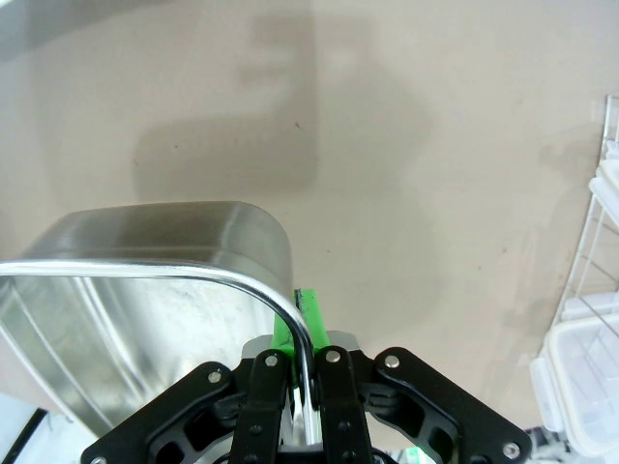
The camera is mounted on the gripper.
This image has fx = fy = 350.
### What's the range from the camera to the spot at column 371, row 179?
24.7cm

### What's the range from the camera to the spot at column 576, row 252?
26.7cm

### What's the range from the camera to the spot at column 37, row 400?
40.4cm

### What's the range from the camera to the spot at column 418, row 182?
24.7cm

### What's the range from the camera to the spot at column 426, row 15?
19.5cm

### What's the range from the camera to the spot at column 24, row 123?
22.8cm

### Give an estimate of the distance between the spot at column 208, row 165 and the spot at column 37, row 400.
51.3cm

